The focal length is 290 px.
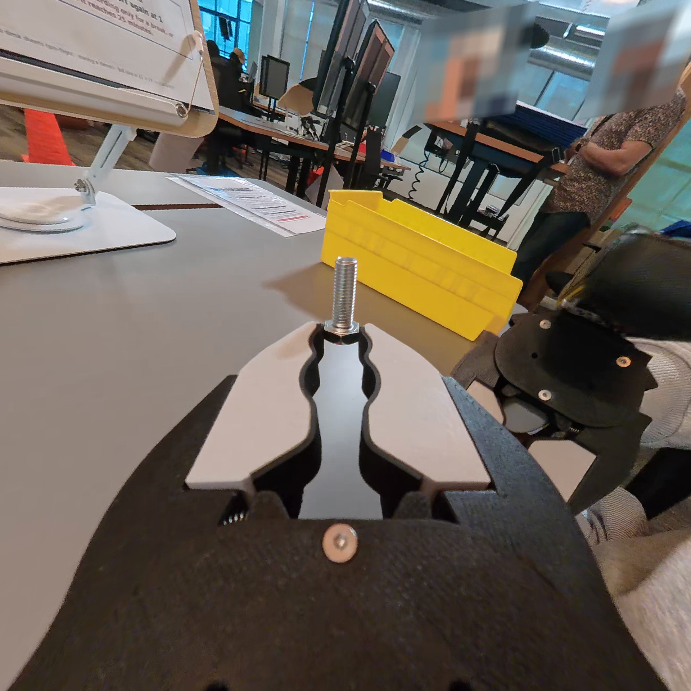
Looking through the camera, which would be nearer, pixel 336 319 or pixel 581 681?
pixel 581 681

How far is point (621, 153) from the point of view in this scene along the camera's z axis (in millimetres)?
1386

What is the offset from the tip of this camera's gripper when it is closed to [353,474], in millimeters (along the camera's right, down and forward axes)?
(7, 97, 52)

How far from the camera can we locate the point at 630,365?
15.4 centimetres

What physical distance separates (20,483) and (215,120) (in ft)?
1.272

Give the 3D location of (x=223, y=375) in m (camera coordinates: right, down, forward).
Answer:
(-0.096, 0.023, 0.227)

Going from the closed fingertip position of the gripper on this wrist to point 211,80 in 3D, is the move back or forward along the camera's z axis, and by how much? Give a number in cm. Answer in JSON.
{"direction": "forward", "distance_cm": 18.6}

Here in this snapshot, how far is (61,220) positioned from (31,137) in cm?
281.9

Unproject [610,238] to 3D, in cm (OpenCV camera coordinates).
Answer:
(299.2, -121.4, 327.7)

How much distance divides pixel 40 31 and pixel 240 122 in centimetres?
215.8

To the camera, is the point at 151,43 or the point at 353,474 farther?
the point at 151,43

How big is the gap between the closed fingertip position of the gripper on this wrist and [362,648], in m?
0.117

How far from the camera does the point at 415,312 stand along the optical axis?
43.2cm

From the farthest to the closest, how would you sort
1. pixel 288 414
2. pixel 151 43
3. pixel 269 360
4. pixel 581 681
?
pixel 151 43, pixel 269 360, pixel 288 414, pixel 581 681

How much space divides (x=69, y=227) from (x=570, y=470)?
18.73 inches

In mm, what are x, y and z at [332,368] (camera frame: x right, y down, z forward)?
(-13, 22, 275)

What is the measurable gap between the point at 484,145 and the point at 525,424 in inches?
67.64

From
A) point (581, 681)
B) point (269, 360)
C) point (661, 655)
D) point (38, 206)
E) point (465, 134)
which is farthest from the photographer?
point (465, 134)

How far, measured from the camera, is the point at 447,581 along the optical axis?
4.5 cm

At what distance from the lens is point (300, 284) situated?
1.273ft

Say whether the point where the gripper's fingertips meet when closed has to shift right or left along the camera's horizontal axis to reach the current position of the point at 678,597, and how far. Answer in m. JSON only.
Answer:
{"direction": "right", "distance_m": 0.194}

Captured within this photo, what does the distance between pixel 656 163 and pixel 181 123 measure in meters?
6.389

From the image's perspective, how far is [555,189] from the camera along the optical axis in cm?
165.8

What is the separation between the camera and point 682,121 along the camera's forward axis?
189.1cm

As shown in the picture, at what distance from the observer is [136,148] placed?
3274 millimetres

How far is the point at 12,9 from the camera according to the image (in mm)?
190

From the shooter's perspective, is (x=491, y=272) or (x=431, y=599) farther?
(x=491, y=272)
